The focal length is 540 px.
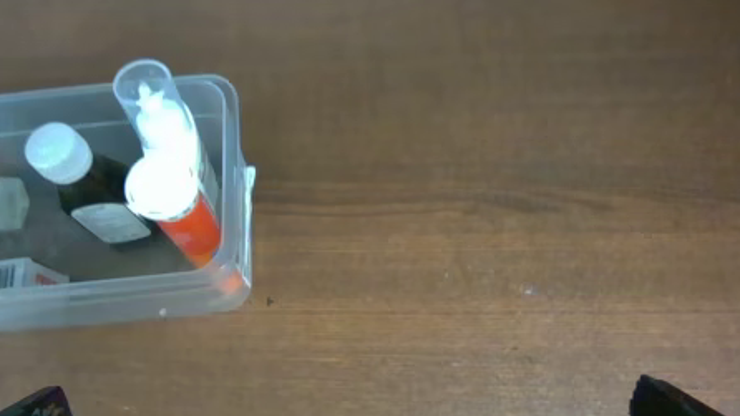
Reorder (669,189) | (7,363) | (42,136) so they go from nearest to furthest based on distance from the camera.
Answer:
(42,136), (7,363), (669,189)

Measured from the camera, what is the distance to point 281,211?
1.296 ft

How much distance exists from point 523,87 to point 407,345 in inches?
8.99

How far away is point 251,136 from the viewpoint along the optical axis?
0.422m

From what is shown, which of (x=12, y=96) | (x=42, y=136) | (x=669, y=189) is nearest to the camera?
(x=42, y=136)

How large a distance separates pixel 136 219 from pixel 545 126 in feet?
1.006

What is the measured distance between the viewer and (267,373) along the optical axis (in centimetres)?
34.6

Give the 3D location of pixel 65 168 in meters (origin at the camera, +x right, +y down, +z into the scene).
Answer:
(-0.168, -0.022, 0.284)

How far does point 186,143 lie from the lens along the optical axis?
30.1cm

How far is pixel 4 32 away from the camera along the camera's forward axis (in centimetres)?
47.2

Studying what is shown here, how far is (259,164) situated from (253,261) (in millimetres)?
78

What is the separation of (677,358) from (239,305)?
286mm

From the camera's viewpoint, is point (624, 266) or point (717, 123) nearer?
point (624, 266)

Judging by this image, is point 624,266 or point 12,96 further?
point 624,266

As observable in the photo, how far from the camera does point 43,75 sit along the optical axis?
0.450 m

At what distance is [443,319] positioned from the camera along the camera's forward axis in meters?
0.362

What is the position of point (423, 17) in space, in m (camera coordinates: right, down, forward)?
(0.046, -0.165, 0.473)

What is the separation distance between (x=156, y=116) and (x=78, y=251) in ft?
0.548

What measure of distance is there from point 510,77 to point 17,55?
1.410ft

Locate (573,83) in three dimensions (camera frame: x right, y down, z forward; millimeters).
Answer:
(161, -99, 443)

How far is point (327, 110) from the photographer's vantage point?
0.433m

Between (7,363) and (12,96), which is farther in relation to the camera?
(7,363)

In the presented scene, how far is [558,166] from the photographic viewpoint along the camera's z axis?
411mm
